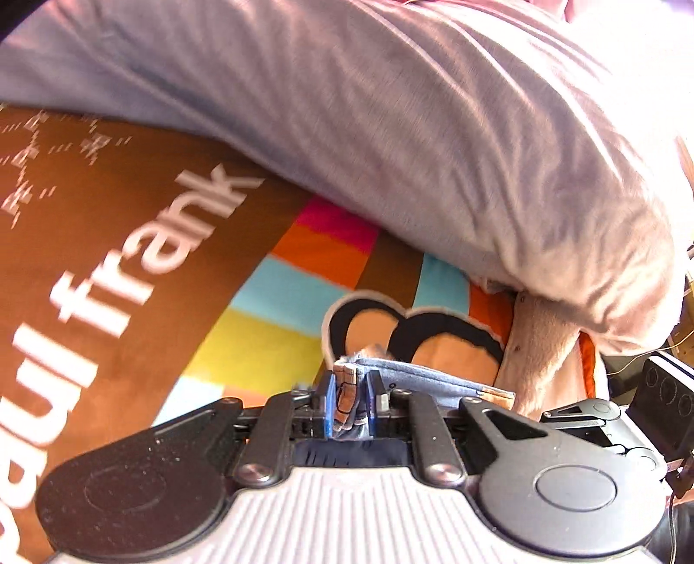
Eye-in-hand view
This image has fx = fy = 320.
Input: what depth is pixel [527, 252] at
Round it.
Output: 28 centimeters
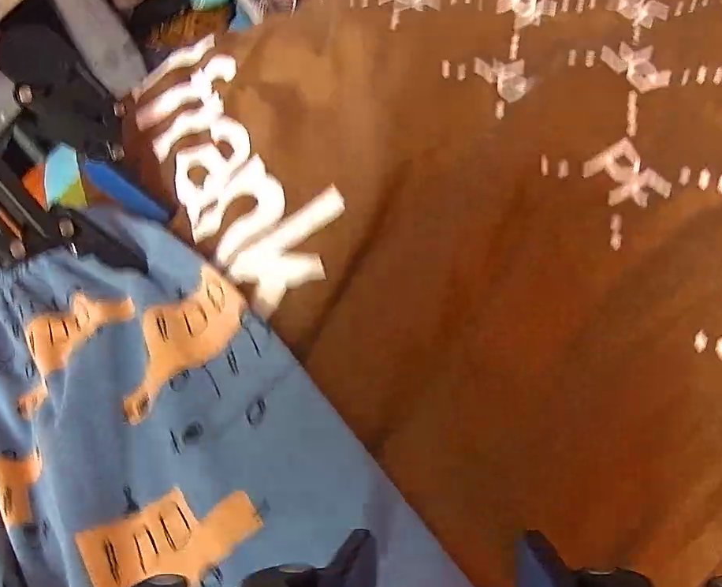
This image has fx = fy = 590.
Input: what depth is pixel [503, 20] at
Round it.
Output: 32 centimeters
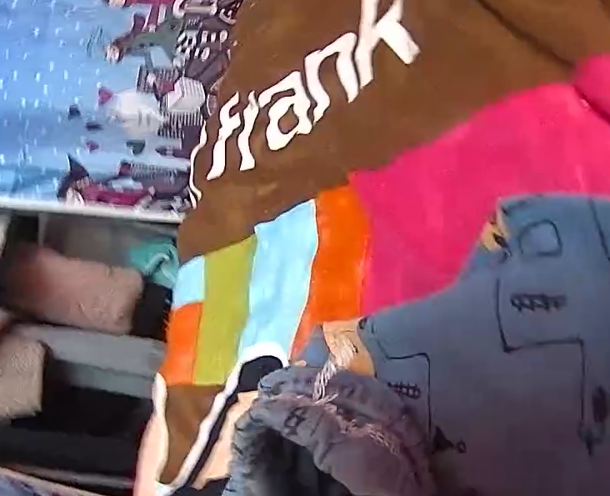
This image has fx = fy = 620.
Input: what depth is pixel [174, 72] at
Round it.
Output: 95 centimeters
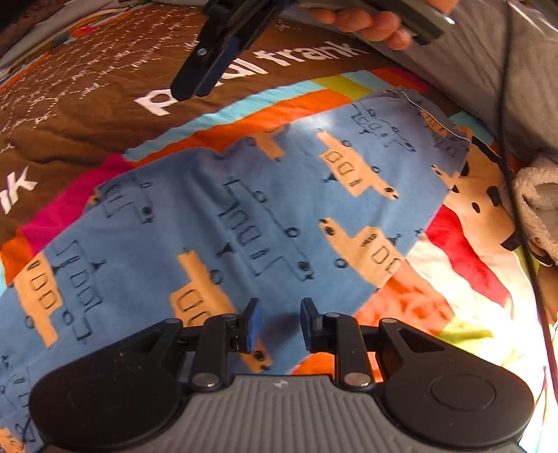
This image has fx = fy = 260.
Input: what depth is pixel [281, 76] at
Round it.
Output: 31 centimeters
